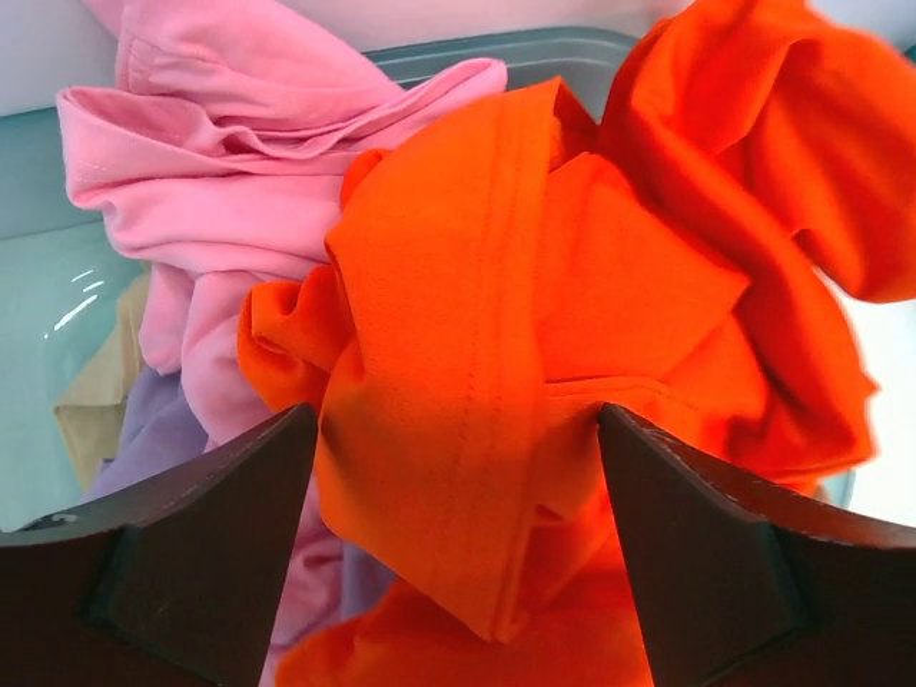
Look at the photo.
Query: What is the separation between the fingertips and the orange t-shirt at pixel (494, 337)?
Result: 0.024 metres
